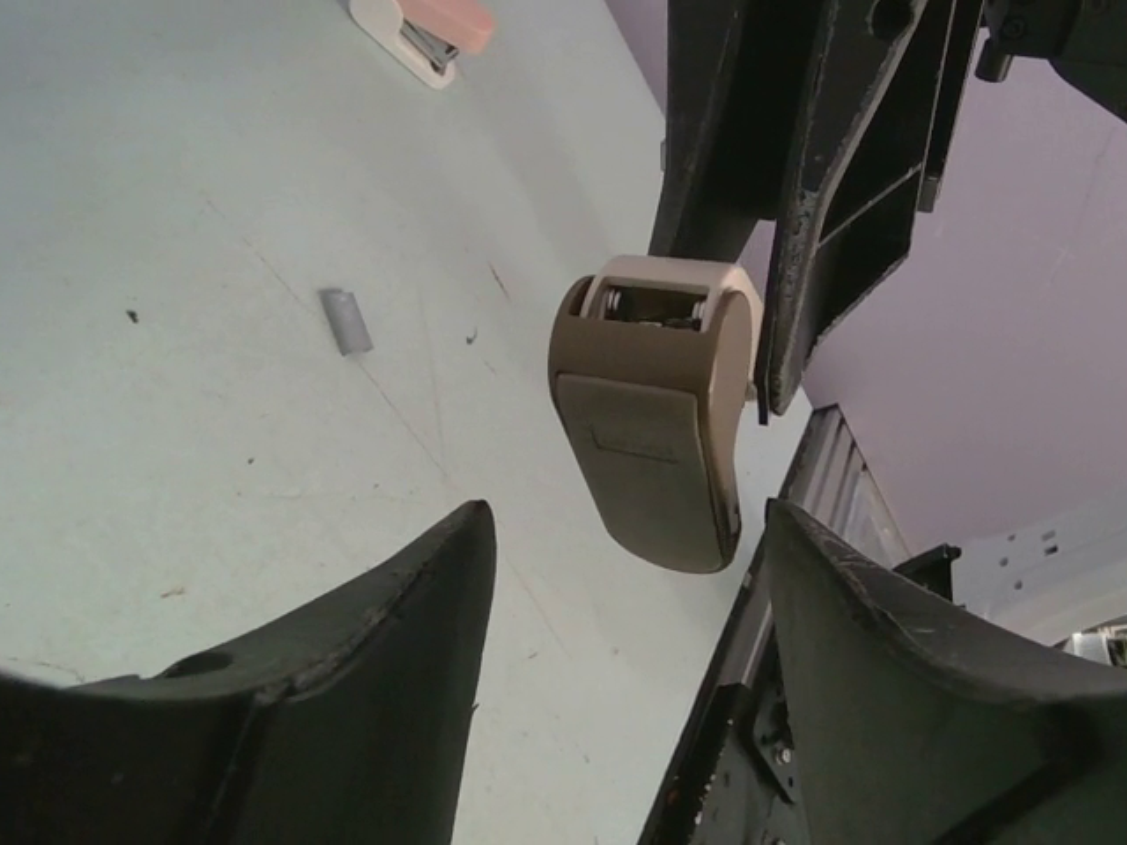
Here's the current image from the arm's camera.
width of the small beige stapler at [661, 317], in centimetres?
3.0 cm
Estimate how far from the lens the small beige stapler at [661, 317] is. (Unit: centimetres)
12.0 cm
